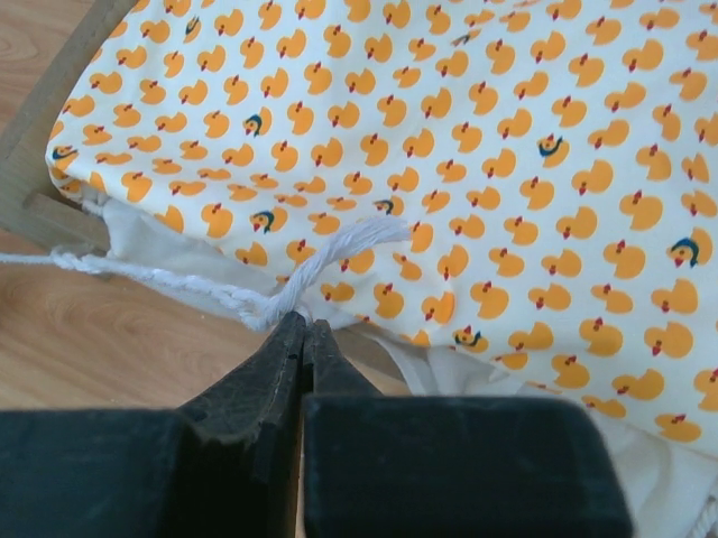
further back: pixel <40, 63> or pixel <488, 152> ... pixel <40, 63>
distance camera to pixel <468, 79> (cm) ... 25.0
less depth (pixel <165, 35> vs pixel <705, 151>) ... pixel <705, 151>
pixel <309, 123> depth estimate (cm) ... 25.0
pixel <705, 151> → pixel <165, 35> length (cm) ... 28.4
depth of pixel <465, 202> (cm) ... 23.5
